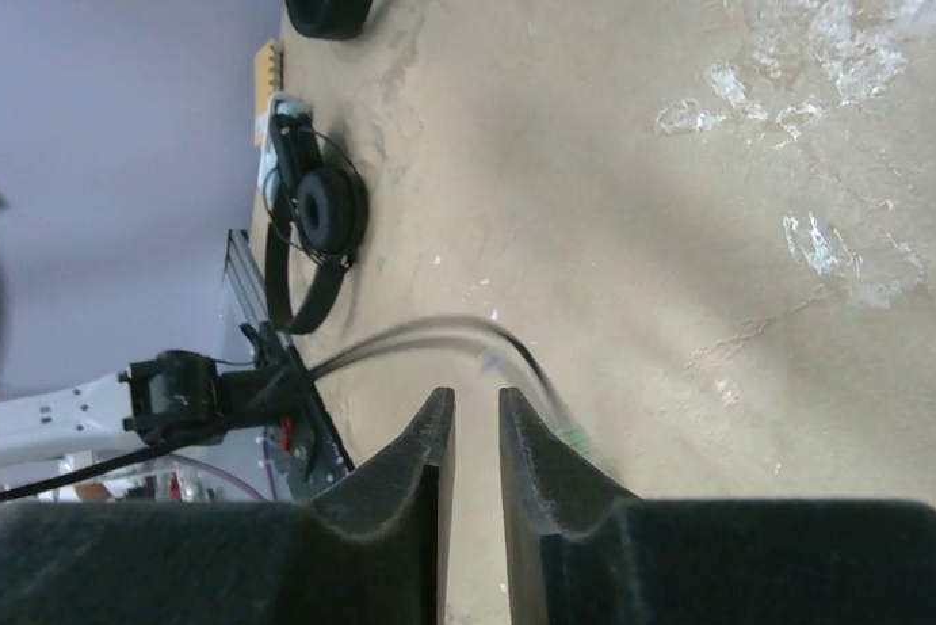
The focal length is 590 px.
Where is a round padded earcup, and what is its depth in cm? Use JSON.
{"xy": [323, 190], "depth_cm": 45.7}
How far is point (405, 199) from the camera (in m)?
0.43
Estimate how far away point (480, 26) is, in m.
0.35
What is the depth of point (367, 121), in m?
0.47
